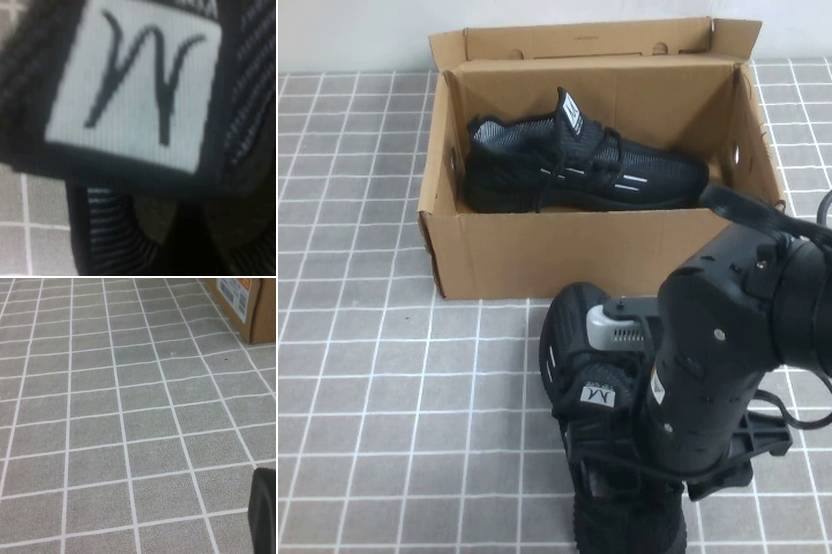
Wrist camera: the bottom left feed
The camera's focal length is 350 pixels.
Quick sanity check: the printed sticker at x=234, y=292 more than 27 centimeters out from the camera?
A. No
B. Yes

B

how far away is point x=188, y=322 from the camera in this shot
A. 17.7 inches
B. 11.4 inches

A

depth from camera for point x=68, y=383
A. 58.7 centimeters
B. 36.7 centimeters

B

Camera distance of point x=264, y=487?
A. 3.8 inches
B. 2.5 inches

A

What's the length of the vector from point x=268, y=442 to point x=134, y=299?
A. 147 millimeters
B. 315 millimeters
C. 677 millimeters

B

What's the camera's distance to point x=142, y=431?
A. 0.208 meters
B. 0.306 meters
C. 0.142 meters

B

